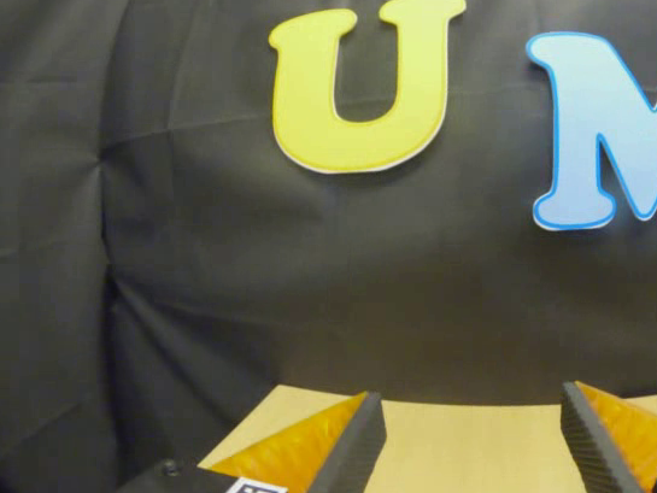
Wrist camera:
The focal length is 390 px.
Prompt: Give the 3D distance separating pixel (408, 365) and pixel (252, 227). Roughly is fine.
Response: About 38 centimeters, straight-line.

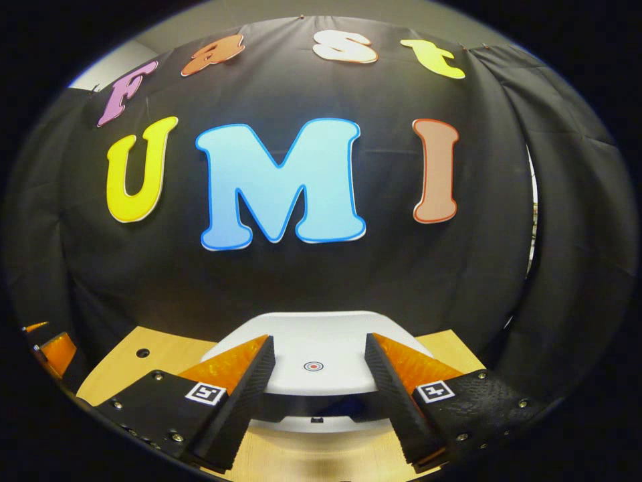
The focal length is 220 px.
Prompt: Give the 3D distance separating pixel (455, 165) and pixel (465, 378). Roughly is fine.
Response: About 53 centimeters, straight-line.

